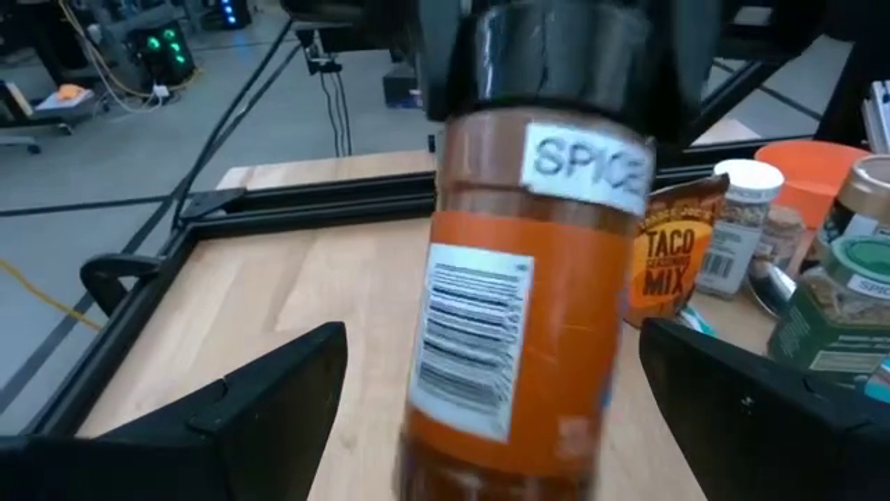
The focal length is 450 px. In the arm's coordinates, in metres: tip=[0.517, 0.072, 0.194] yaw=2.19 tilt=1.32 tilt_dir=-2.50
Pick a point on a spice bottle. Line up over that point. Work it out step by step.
Spice bottle: pixel (508, 334)
Spot straight below the gripper: (490, 333)
Gap right in the image ~ 0.002 m
Gap up in the image ~ -0.023 m
Image right, in the arm's axes = (cos(yaw), sin(yaw)) = (cos(2.19), sin(2.19)) = (-0.580, 0.814)
Image up, in the arm's axes = (-sin(yaw), cos(yaw)) = (-0.814, -0.580)
Move = gap right * image right + gap up * image up = 0.002 * (-0.580, 0.814) + (-0.023) * (-0.814, -0.580) = (0.018, 0.015) m
New position = tip + move = (0.517, 0.072) + (0.018, 0.015) = (0.535, 0.087) m
Length of the move = sqrt(0.018**2 + 0.015**2) = 0.023 m
Lined up already (within 0.02 m)? 0.023 >= 0.02, so no
